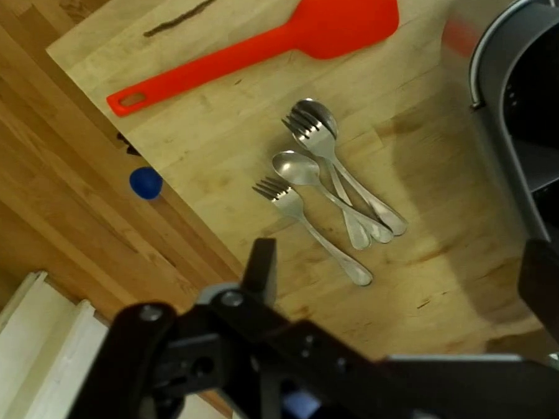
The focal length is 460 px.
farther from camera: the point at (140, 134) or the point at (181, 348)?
the point at (140, 134)
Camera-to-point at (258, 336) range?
3.8 inches
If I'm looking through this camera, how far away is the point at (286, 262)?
20.5 inches
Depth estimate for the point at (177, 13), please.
14.7 inches
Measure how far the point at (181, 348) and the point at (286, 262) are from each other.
16.2 inches
